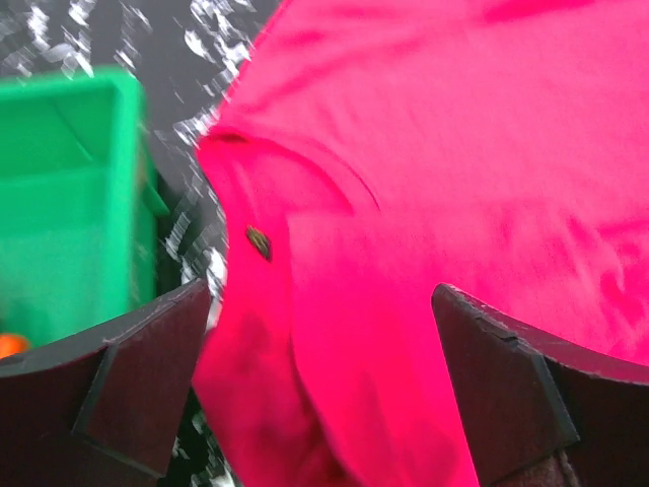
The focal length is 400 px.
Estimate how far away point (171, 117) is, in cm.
28.2
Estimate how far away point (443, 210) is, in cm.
23.8
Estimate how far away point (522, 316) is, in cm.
20.2
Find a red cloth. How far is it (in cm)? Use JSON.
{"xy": [411, 146], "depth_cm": 26.5}
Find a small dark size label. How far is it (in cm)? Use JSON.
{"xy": [258, 238], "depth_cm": 22.5}
